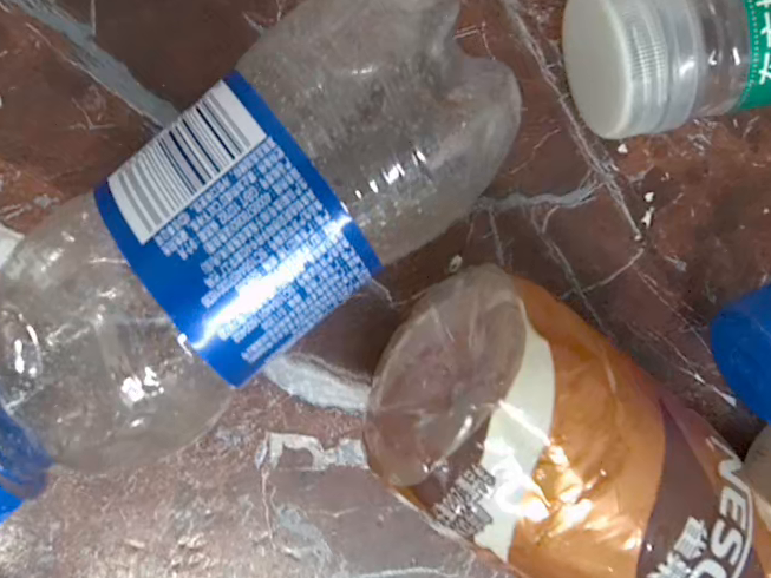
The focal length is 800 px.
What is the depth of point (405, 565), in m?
0.230
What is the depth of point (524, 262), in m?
0.230
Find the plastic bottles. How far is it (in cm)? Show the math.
Position in the image: (220, 234)
Endpoints: (119, 170), (274, 353)
Size in pixels = sqrt((274 - 119)^2 + (353 - 170)^2) = 240 px
Real size: about 5.0 cm
Depth = focal length * real size / size in pixels = 800 * 5.0 / 240 = 16.7 cm
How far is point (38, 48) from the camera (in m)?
0.211
